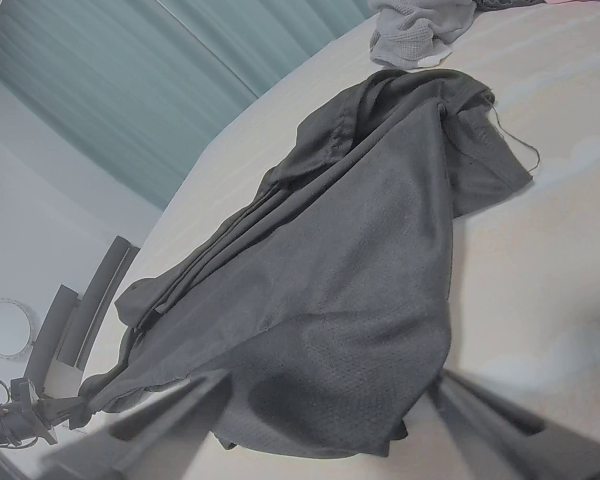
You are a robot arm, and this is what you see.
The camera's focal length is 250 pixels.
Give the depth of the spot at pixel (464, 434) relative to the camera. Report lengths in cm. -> Roughly 6.2 centimetres.
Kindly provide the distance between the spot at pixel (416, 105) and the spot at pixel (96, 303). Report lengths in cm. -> Just about 244.7 centimetres.
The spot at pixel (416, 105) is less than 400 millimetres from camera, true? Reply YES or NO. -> YES.
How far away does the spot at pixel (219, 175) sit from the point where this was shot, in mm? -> The spot at pixel (219, 175) sits about 548 millimetres away.
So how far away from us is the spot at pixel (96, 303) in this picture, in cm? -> It's about 170.6 centimetres away.
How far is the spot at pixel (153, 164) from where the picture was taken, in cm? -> The depth is 193.6 centimetres.
